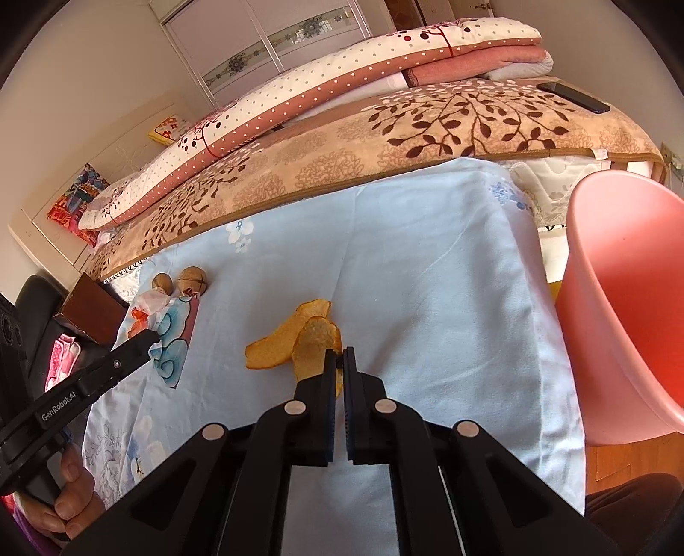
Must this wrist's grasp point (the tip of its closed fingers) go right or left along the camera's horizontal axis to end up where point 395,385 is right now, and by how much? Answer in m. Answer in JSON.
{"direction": "right", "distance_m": 0.030}

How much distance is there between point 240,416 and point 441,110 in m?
0.45

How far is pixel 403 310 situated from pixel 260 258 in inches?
6.35

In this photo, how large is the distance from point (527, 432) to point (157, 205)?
35.79 inches

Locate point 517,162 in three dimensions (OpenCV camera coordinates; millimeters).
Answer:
(252, -182, 277)

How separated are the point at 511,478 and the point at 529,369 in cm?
7.8

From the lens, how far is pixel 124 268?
58.8 cm

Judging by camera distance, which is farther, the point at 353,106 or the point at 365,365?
the point at 353,106

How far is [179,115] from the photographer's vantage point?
1.58 m

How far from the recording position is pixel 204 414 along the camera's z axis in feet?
0.57

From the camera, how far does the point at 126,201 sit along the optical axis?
0.69 meters

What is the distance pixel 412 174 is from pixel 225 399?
0.853ft

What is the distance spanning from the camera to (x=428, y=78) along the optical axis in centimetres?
39.0

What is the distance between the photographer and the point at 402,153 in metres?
0.31

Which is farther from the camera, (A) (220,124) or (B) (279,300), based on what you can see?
(A) (220,124)

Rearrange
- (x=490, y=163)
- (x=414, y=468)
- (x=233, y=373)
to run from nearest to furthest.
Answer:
(x=414, y=468), (x=233, y=373), (x=490, y=163)

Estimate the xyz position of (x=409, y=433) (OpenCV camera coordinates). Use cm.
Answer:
(2.0, 4.1, 6.6)

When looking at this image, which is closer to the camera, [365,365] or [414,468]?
[414,468]

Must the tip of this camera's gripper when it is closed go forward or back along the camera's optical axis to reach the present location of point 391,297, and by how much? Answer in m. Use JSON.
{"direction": "forward", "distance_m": 0.048}

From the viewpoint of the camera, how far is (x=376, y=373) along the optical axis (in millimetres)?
149

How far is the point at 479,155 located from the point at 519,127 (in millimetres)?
87

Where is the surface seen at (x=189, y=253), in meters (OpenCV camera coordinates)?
(-0.214, -0.053, 0.330)

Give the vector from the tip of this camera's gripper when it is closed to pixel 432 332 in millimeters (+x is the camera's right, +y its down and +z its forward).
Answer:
(55, -11, 21)

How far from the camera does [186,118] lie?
165.0 cm

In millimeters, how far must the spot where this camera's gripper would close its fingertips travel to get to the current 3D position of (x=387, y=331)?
46

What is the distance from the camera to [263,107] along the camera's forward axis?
0.47 meters

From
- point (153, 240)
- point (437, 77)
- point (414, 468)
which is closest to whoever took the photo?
point (414, 468)
